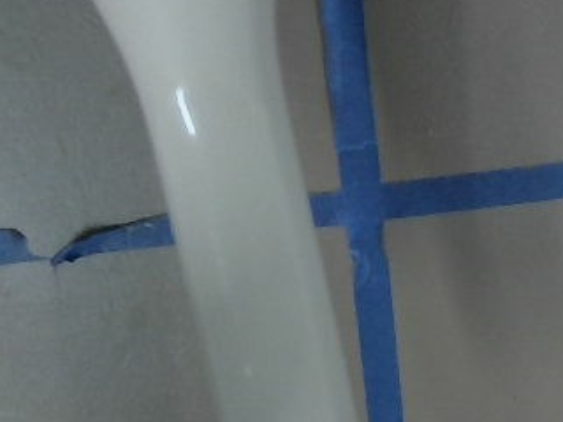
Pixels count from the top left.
Q: The spot at pixel x=18, y=269 vs the spot at pixel x=266, y=65, which is nearer the lens?
A: The spot at pixel x=266, y=65 sits closer.
Q: Is the spot at pixel x=124, y=259 nearer to the camera than the spot at pixel x=236, y=327, or the other way round?
A: The closer one is the spot at pixel x=236, y=327.
Q: What's the depth of the spot at pixel x=444, y=192 in this frame?
A: About 199 millimetres.
Q: How far is it from the spot at pixel x=80, y=213 over to the spot at pixel x=236, y=327?
A: Just about 86 millimetres.
Q: Q: distance between the spot at pixel x=124, y=259 and the spot at pixel x=18, y=269?
A: My estimate is 27 millimetres.
Q: What distance separates the spot at pixel x=88, y=324 from the camera?
A: Around 217 millimetres.
Q: Has the spot at pixel x=80, y=213 got more than 300 millimetres of space between it and the camera? Return a boolean.
A: false
